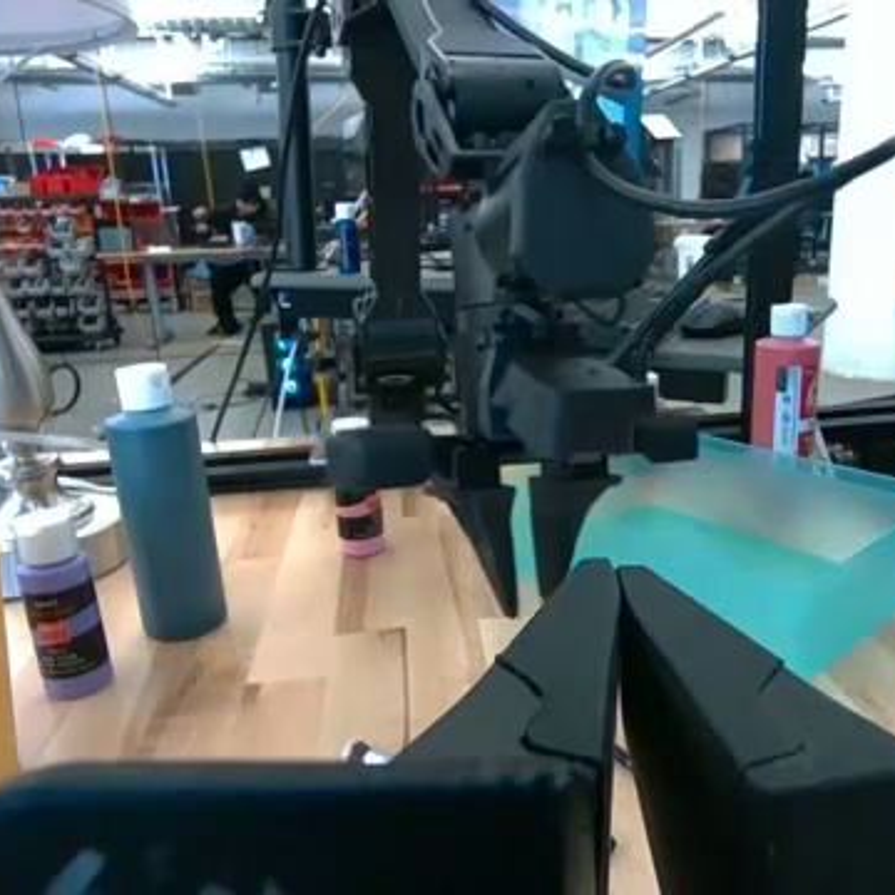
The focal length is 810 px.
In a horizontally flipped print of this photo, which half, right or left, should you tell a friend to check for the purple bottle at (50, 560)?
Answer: right
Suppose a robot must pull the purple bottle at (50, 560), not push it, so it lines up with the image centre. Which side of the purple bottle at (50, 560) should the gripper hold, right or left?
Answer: right
